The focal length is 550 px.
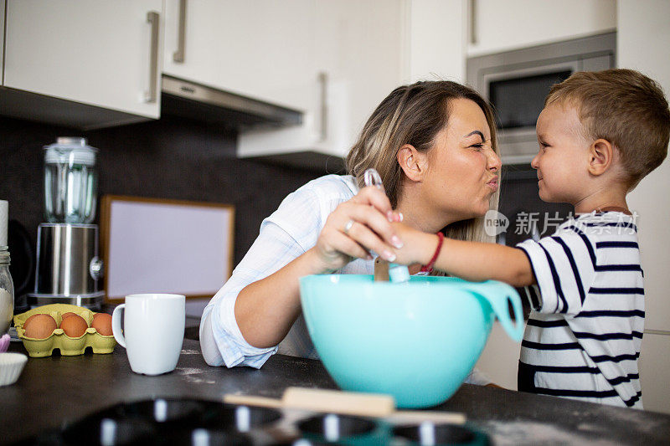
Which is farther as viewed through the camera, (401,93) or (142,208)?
(142,208)

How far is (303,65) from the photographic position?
6.56 feet

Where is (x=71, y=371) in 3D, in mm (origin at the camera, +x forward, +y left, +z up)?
(755, 362, -205)

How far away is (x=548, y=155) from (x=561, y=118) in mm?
73

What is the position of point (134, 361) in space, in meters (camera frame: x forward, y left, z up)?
(0.74, 0.27, -0.19)

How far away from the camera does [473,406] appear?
631mm

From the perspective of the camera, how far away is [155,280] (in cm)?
195

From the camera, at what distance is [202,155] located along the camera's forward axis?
2109mm

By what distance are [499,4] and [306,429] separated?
2.02m

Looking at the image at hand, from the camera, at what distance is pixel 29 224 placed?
1638 millimetres

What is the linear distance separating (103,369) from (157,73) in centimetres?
97

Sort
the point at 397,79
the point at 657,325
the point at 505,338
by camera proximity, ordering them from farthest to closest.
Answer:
the point at 397,79 > the point at 505,338 > the point at 657,325

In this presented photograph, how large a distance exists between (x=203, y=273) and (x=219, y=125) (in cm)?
58

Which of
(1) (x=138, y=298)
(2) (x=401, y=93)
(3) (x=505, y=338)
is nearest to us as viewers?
(1) (x=138, y=298)

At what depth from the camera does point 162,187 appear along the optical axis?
1977 millimetres

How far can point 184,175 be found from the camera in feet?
6.72

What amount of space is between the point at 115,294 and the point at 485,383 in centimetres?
121

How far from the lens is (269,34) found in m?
1.87

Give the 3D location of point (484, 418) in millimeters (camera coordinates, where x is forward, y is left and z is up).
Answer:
(580, -158, -207)

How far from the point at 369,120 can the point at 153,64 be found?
66 centimetres

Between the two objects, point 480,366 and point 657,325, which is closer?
point 657,325

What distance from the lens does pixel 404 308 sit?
0.54m

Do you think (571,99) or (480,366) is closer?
(571,99)
